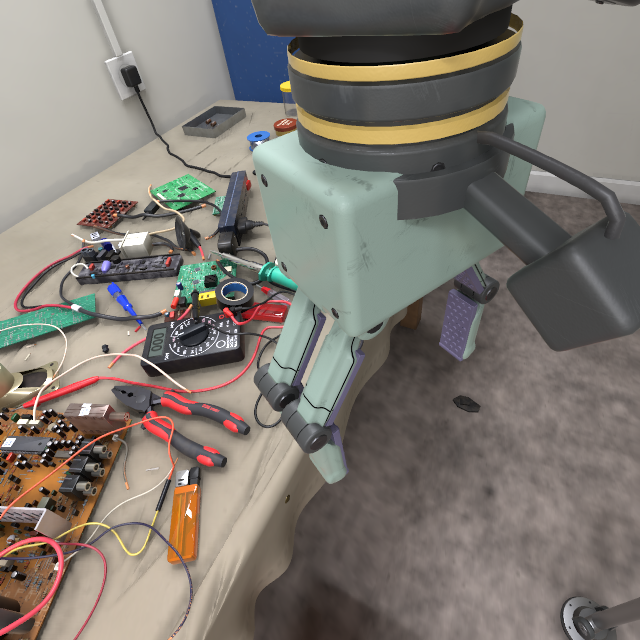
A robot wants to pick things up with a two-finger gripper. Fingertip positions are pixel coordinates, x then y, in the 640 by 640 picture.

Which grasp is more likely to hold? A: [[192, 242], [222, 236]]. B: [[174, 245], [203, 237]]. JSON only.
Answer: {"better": "B", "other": "finger_hits_object"}

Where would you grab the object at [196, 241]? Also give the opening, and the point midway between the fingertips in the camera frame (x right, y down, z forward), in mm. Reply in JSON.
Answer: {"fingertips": [[172, 245], [206, 236]], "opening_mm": 56, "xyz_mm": [-215, -131, 659]}

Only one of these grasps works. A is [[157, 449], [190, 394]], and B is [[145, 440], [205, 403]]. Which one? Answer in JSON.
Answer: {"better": "A", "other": "blocked"}

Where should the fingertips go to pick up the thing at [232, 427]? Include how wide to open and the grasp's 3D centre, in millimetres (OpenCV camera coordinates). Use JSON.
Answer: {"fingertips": [[146, 454], [209, 393]], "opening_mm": 89, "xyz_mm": [-154, 112, 439]}

